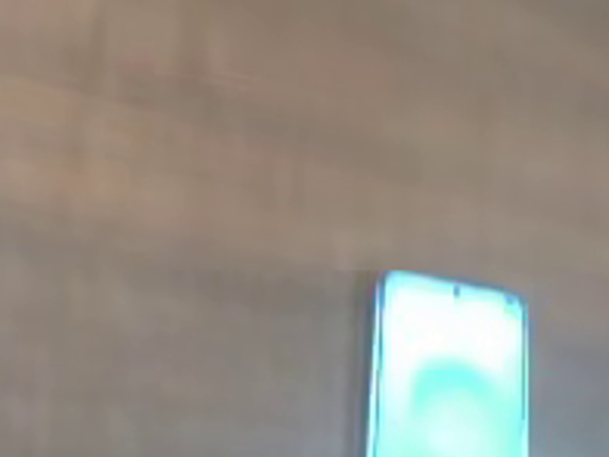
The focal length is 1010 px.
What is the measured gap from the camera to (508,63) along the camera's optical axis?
0.44 metres

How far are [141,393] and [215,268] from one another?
0.05 meters

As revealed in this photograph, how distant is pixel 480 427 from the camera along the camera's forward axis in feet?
1.27

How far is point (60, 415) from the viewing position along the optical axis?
317mm

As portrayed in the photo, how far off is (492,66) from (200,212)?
0.16 m

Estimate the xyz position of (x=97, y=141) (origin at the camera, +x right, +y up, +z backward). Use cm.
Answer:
(-6.9, 2.9, -34.4)

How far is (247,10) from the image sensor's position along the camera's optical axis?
1.262 feet

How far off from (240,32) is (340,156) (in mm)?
60

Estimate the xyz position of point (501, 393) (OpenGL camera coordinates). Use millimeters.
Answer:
(78, -65, -394)

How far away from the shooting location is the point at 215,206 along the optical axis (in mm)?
359

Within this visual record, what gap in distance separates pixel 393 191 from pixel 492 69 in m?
0.08

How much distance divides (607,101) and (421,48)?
0.11m

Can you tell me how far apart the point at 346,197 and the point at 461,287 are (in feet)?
0.20

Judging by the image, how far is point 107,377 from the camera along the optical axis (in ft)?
1.07

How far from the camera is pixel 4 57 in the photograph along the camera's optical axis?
1.102 ft

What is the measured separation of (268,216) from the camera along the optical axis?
0.37 meters

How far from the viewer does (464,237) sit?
409 millimetres

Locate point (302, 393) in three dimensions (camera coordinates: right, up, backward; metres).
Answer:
(0.000, -0.058, -0.358)
